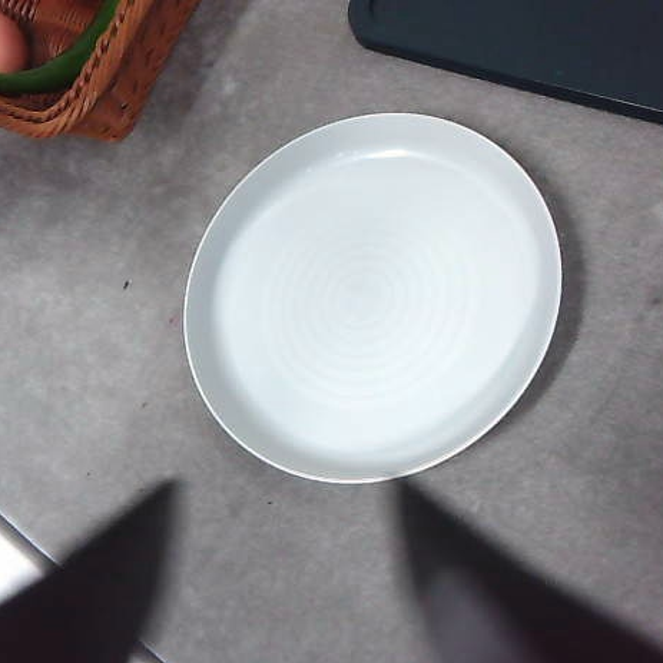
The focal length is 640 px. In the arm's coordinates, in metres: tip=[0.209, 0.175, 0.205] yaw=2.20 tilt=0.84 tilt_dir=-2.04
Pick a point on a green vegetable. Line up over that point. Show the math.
Green vegetable: pixel (59, 72)
Going straight down, the gripper lands at: (468, 547)
Gap right in the image ≈ -0.203 m
Gap up in the image ≈ 0.269 m
Image right, in the arm's axes = (cos(yaw), sin(yaw)) = (cos(2.20), sin(2.20)) = (-0.589, 0.808)
Image up, in the arm's axes = (-sin(yaw), cos(yaw)) = (-0.808, -0.589)
Move = gap right × image right + gap up × image up = -0.203 × (-0.589, 0.808) + 0.269 × (-0.808, -0.589) = (-0.098, -0.322) m
Goal = tip + move = (0.209, 0.175) + (-0.098, -0.322) = (0.111, -0.147) m
Distance to move = √((-0.098)² + (-0.322)²) = 0.337 m
Lined up already (within 0.02 m)? 0.337 ≥ 0.02, so no
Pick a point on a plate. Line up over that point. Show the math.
Plate: pixel (374, 292)
Going straight down, the gripper lands at: (468, 547)
Gap right in the image ≈ -0.033 m
Gap up in the image ≈ 0.120 m
Image right, in the arm's axes = (cos(yaw), sin(yaw)) = (cos(2.20), sin(2.20)) = (-0.589, 0.808)
Image up, in the arm's axes = (-sin(yaw), cos(yaw)) = (-0.808, -0.589)
Move = gap right × image right + gap up × image up = -0.033 × (-0.589, 0.808) + 0.120 × (-0.808, -0.589) = (-0.078, -0.097) m
Goal = tip + move = (0.209, 0.175) + (-0.078, -0.097) = (0.131, 0.078) m
Distance to move = √((-0.078)² + (-0.097)²) = 0.124 m
Lined up already (within 0.02 m)? 0.124 ≥ 0.02, so no
